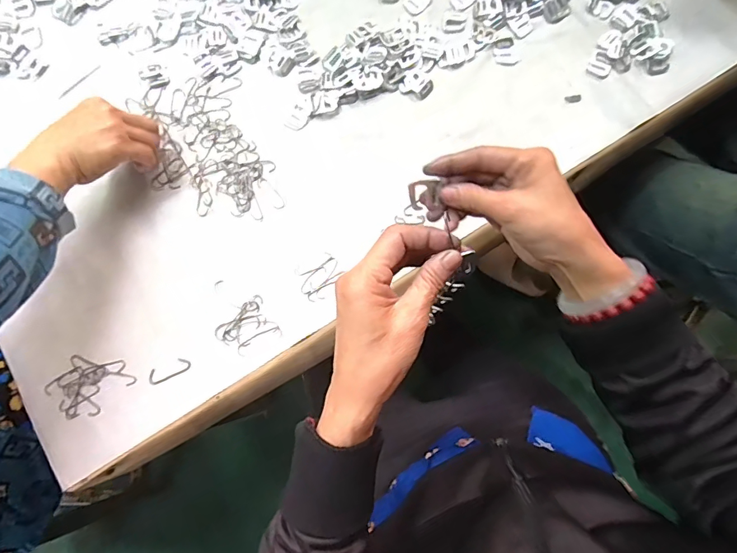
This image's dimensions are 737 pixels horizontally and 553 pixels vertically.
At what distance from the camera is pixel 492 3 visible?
21.30 inches

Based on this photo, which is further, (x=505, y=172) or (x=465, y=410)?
(x=465, y=410)

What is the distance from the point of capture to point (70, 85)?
52.2cm

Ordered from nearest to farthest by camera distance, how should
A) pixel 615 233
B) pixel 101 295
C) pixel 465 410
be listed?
pixel 101 295 → pixel 465 410 → pixel 615 233

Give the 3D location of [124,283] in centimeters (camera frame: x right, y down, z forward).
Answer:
(-26.2, 0.8, 47.1)

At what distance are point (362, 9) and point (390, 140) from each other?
0.180 m

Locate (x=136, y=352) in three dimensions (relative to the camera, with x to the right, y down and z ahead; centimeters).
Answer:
(-24.0, 7.9, 45.3)

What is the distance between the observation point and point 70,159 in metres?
0.407

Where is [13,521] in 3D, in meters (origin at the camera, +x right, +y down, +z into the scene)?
(-0.445, 0.306, 0.549)

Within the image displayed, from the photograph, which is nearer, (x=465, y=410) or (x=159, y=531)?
(x=465, y=410)

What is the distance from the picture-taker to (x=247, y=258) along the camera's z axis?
47.5 centimetres

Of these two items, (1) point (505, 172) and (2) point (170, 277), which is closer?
(1) point (505, 172)

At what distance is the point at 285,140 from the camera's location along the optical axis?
509mm

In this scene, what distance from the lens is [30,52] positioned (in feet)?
1.751

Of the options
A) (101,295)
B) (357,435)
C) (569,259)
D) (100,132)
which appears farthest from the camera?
(101,295)

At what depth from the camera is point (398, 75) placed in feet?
1.708

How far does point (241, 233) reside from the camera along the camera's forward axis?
48.1cm

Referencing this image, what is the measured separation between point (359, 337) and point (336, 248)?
0.741 feet

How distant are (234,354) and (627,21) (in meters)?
0.607

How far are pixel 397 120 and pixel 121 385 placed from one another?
0.415 m

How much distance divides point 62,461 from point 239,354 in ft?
0.641

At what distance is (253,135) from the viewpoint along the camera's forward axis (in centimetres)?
50.9

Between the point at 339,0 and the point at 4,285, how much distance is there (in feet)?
1.575
